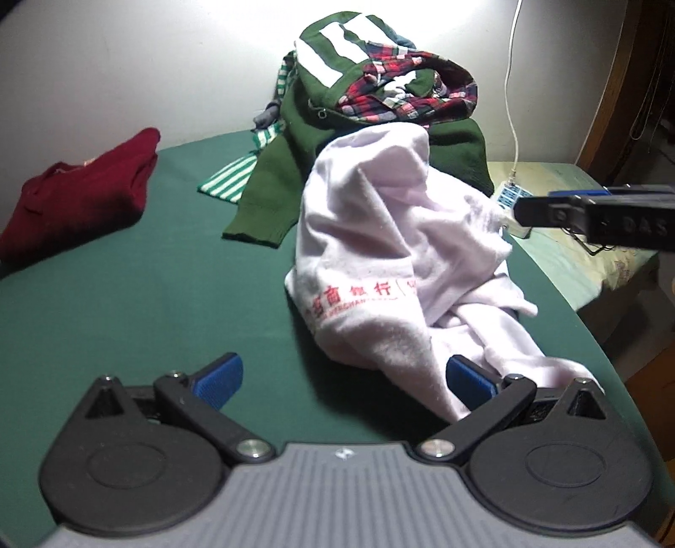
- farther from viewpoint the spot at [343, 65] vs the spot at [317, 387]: the spot at [343, 65]
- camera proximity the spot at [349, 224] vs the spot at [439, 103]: the spot at [349, 224]
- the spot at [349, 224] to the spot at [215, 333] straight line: 14.5 centimeters
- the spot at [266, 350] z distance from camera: 23.8 centimeters
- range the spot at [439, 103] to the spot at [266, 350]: 36.2 centimeters
